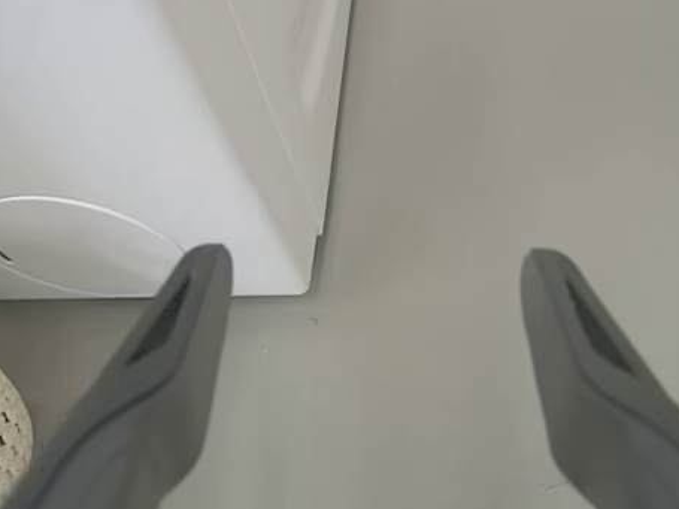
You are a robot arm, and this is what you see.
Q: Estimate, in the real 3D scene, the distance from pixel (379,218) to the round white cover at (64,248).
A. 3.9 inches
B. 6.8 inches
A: B. 6.8 inches
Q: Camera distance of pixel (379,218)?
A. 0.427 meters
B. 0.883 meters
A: A. 0.427 meters
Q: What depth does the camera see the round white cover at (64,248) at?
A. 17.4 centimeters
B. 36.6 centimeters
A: B. 36.6 centimeters
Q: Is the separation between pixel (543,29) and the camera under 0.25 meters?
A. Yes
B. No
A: B. No
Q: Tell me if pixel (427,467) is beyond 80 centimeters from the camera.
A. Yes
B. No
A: B. No
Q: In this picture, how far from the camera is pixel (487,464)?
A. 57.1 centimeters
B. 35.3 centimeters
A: B. 35.3 centimeters
